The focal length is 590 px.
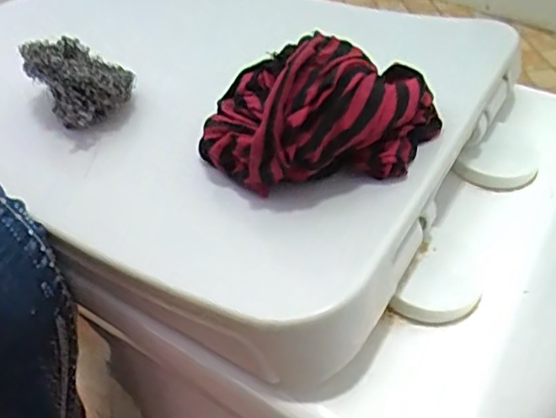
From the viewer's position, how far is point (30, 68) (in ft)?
1.309

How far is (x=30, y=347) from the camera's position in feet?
1.064

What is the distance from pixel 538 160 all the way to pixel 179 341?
273 millimetres

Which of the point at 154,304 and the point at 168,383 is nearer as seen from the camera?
the point at 154,304

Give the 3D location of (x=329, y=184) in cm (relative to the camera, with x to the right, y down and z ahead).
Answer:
(3.1, -1.5, 35.5)

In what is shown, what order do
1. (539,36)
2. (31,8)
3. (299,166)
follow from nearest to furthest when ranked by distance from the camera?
(299,166) → (31,8) → (539,36)

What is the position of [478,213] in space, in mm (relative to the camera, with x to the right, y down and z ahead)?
(135, 3, 399)

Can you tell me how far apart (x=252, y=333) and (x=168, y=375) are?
0.393 ft

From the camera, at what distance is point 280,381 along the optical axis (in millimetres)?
301

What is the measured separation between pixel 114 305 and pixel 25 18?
0.818 metres

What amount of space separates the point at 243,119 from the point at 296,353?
14.9 cm

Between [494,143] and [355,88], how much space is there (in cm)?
16.3

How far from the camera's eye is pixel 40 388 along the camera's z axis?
1.146ft

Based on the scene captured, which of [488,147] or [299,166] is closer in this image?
[299,166]

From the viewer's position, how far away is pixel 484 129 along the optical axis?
420 mm

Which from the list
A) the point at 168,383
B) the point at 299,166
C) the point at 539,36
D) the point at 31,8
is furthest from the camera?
the point at 539,36

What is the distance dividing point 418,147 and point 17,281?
0.240 m

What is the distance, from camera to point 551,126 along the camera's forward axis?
449 millimetres

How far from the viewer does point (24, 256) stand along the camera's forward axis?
0.313 metres

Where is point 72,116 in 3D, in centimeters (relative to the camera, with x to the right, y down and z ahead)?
(-13.6, -6.1, 39.0)

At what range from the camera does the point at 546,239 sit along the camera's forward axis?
0.377 metres

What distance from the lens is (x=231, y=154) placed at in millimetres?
358

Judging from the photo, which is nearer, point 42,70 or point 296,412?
point 296,412
